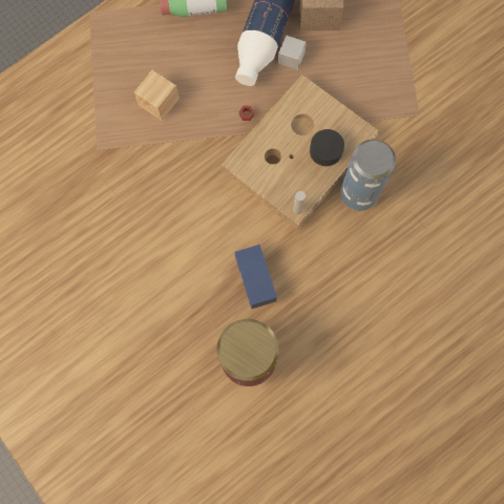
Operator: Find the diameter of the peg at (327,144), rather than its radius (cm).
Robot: 4.6
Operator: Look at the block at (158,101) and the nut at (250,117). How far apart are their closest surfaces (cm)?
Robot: 9.2
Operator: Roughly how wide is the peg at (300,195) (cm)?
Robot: 1.3
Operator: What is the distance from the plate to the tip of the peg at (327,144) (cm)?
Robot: 2.2
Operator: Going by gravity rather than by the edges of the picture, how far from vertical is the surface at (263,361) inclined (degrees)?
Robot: 90
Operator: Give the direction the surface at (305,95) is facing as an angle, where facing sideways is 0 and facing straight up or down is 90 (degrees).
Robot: 90
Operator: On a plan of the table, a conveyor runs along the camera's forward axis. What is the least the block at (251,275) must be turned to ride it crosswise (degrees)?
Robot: 73
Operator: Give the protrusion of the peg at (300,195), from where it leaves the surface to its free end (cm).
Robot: 6.0
